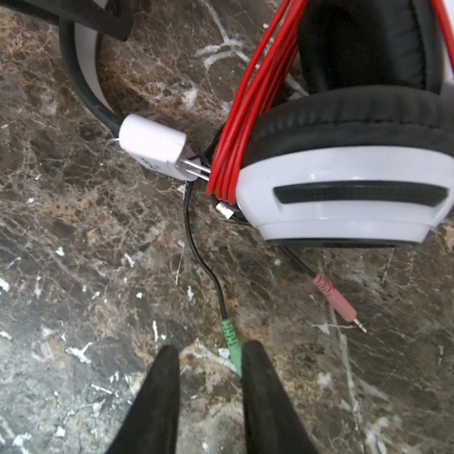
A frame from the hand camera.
Q1. Robot: what's my move to the white-and-black headset located at x=352, y=177 in my own frame, on all axes?
A. left 5.1 centimetres, down 4.1 centimetres and forward 3.5 centimetres B. left 5.1 centimetres, up 4.1 centimetres and forward 3.5 centimetres C. right 5.1 centimetres, down 4.1 centimetres and forward 3.5 centimetres D. right 5.1 centimetres, up 4.1 centimetres and forward 3.5 centimetres
A1. D.

Q2. For the next grasp on the green plug located at x=229, y=333, shift left or shift right?
A. right B. left
A2. A.

Q3. How far ahead of the fingertips, along the gripper's axis, is the green plug located at x=229, y=333?
A. 2.1 centimetres B. 10.7 centimetres C. 3.6 centimetres D. 6.2 centimetres
A3. D.

